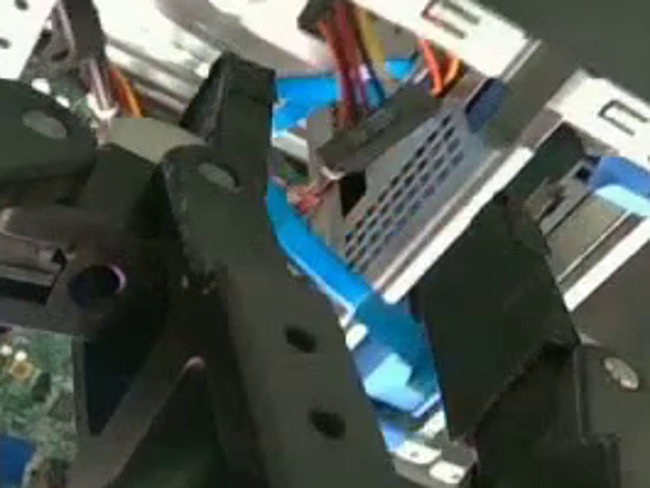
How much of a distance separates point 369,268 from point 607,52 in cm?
11.5

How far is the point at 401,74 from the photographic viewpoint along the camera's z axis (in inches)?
11.78

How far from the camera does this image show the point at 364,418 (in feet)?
0.27

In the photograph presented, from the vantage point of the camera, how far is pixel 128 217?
111mm

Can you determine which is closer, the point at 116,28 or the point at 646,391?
the point at 646,391

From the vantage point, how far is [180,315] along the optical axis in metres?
0.10

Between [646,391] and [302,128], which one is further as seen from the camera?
[302,128]

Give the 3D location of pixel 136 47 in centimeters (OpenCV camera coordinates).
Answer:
(-7.4, -7.7, 38.0)

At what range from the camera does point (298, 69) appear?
0.39 metres

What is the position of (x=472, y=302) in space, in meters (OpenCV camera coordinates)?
(0.022, 0.009, 0.145)

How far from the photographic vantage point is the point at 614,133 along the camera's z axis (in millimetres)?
213

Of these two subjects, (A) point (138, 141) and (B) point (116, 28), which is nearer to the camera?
(A) point (138, 141)

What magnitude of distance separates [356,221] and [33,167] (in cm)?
21.7

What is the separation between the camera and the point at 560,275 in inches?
10.30

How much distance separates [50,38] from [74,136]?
0.16 meters

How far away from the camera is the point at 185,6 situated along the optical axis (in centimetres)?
37.2

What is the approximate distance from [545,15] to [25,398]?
0.38 m

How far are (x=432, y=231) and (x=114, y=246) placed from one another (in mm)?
167

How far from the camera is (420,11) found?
0.626 feet

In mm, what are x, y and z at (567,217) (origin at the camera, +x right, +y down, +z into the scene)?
(61, -7, 248)

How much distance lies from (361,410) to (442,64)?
0.21m
